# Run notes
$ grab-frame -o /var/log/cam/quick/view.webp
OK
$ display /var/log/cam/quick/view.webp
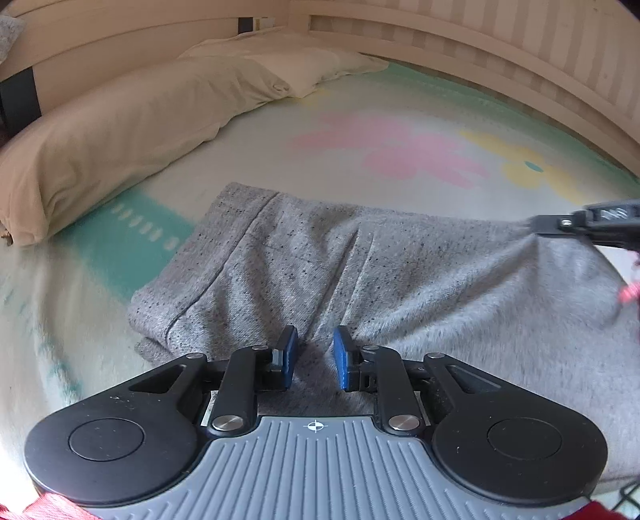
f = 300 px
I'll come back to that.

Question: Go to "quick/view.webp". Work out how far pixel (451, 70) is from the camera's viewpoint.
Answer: 85.7 cm.

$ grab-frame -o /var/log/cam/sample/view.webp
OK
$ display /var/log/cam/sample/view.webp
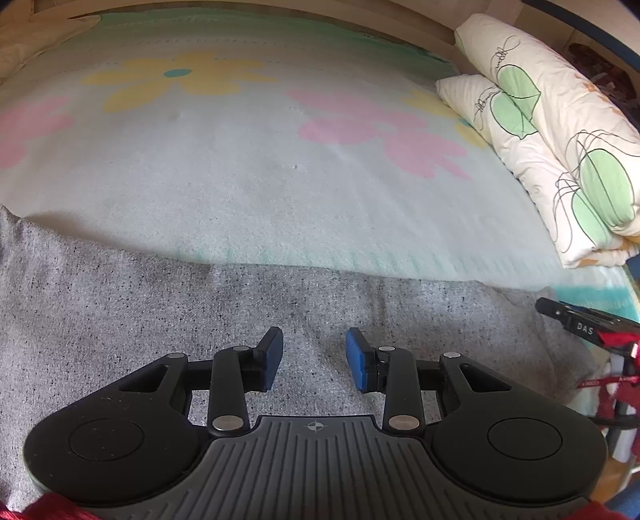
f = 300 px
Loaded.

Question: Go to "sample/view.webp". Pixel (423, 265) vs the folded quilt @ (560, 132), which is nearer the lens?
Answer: Pixel (423, 265).

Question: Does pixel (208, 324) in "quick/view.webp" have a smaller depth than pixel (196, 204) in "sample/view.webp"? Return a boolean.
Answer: True

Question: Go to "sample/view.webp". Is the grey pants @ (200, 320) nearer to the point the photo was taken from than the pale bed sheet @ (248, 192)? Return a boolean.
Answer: True

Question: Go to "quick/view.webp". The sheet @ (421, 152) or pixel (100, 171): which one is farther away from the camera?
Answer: The sheet @ (421, 152).

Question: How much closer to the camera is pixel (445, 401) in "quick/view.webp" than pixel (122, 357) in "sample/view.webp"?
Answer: 8.0 cm.

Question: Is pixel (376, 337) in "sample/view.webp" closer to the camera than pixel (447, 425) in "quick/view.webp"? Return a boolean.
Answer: False

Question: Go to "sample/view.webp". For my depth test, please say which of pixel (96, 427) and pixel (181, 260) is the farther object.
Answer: Pixel (181, 260).

